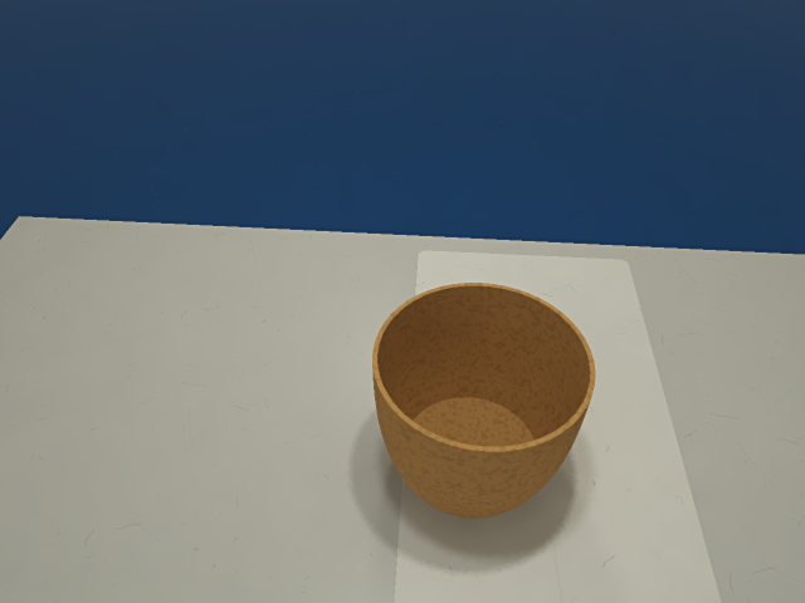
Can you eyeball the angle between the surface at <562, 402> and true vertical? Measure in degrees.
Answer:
8
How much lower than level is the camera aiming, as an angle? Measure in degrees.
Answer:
44
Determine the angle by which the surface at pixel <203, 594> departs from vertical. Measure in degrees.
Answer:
90
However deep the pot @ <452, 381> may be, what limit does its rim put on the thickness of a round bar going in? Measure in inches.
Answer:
5.4
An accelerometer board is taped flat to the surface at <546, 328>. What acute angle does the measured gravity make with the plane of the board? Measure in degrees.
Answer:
1
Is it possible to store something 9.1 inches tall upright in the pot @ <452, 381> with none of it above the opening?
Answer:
No
